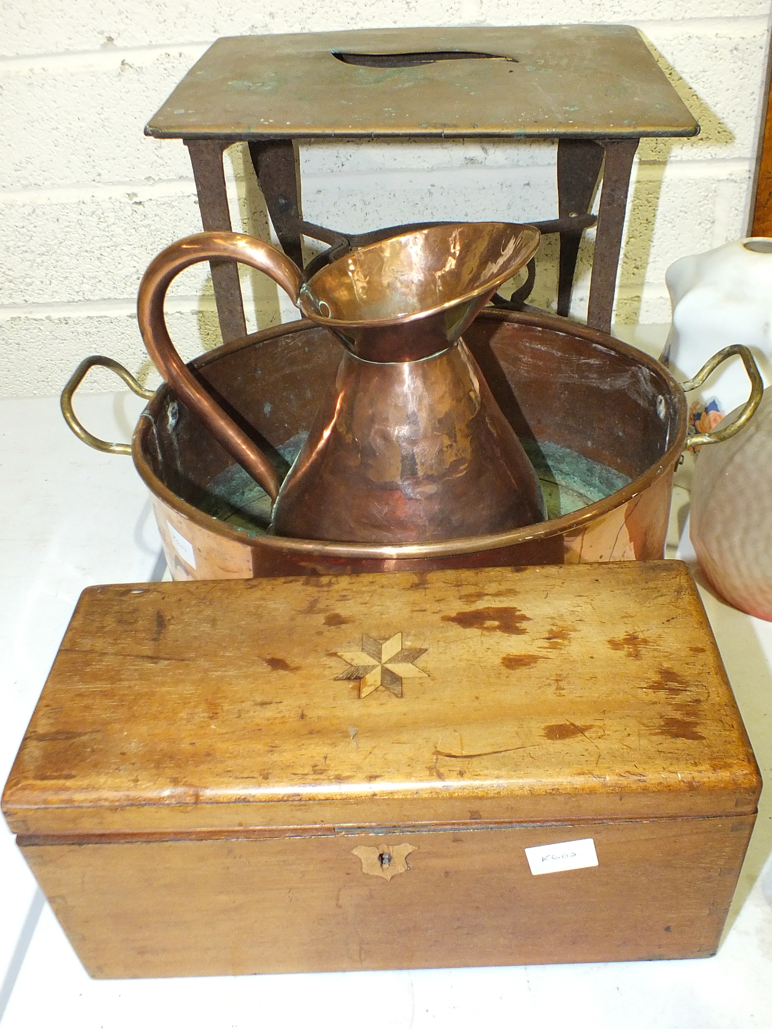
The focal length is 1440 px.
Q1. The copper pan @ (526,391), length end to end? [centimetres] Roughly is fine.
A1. 48

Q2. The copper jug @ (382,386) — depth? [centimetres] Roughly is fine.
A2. 88

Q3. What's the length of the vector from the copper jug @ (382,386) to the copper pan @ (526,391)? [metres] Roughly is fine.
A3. 0.25

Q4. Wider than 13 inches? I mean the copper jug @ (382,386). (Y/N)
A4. N

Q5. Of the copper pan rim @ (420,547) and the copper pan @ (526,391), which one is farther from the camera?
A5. copper pan

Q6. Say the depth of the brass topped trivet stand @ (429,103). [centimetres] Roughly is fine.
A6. 97

